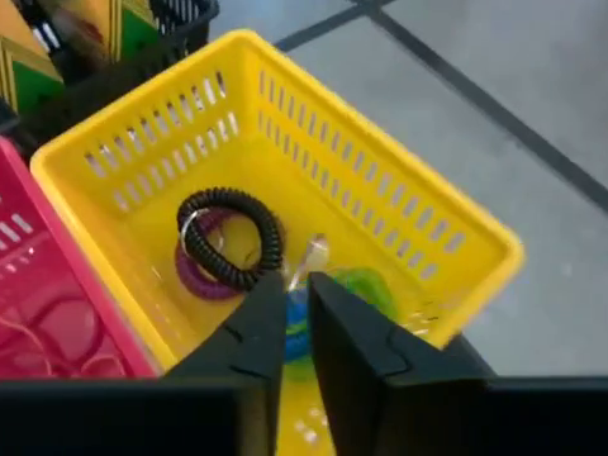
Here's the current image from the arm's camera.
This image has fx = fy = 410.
the black coil at (231, 228) lateral side relative to the gripper - left
planar TCP move to the yellow basket at (393, 190) - right 4 centimeters; up 1 centimeter
the black coil at (231, 228) forward offset from fingertips along the gripper's pointing direction - 10 centimeters
forward TCP travel left to the yellow basket at (393, 190) - 7 centimeters
